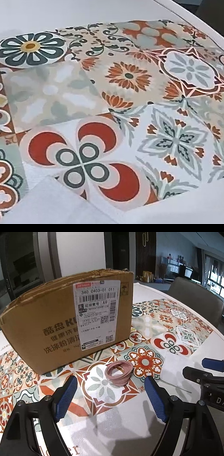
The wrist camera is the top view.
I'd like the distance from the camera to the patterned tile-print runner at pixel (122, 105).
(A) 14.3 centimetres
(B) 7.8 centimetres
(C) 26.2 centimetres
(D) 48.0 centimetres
C
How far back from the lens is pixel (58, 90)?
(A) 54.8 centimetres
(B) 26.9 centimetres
B
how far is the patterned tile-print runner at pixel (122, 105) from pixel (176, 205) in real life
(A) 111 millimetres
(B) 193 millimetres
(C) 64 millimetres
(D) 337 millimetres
A
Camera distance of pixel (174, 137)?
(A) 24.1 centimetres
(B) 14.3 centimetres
A
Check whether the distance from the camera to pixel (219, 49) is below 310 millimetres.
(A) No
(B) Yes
A
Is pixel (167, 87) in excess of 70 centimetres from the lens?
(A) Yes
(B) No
B
